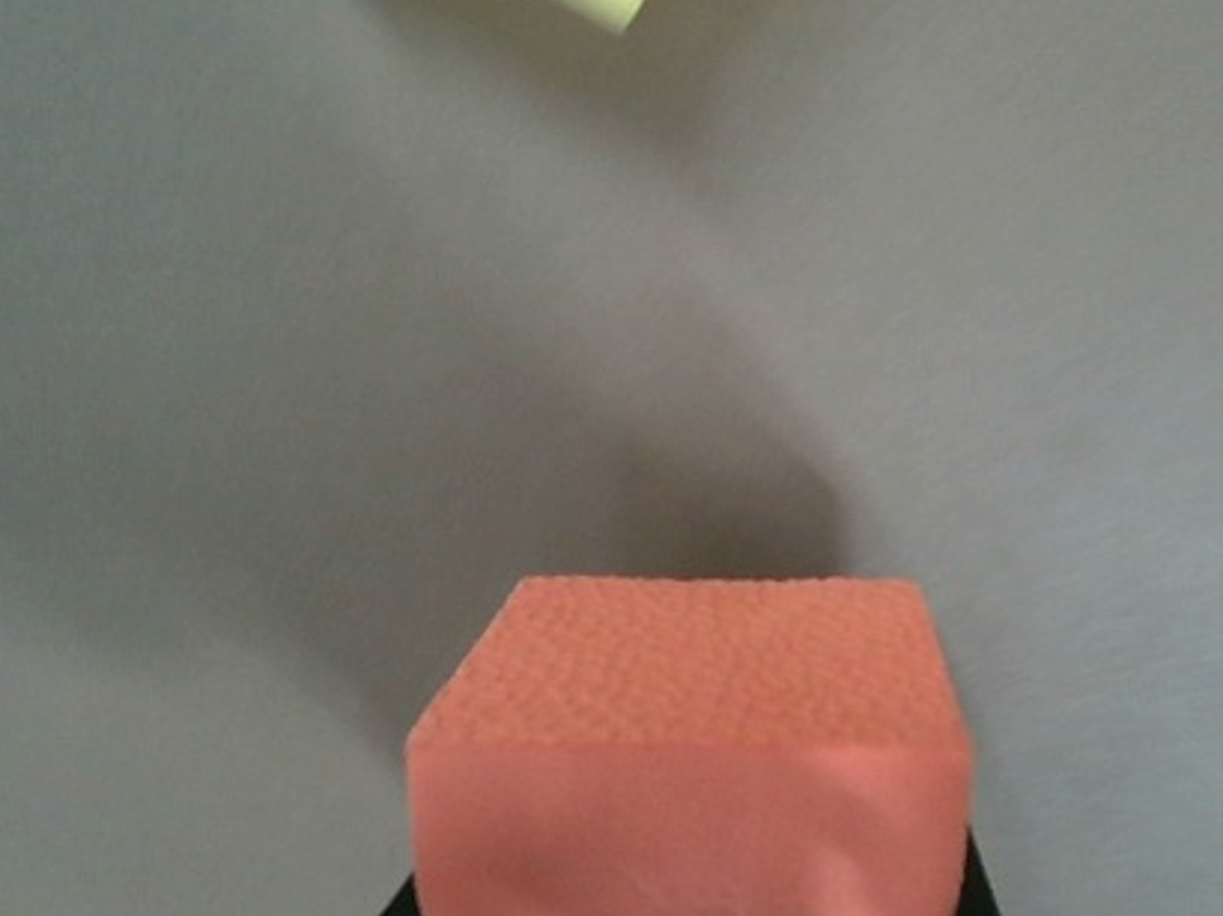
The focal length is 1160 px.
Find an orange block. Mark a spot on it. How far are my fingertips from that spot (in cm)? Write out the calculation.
Where the fingertips would meet: at (706, 915), depth ≈ 16.4 cm
Orange block: at (693, 786), depth ≈ 12.0 cm
Forward = object depth − fingertip depth = 12.0 − 16.4 = -4.4 cm
Right of the fingertips ≈ 0.1 cm
Down from the fingertips ≈ -3.0 cm
Total distance = √(forward² + right² + down²) = √((-4.4)² + 0.1² + (-3.0)²) = 5.3 cm
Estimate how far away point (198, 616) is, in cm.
19.3
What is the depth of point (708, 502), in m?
0.19
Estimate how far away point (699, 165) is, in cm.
18.1
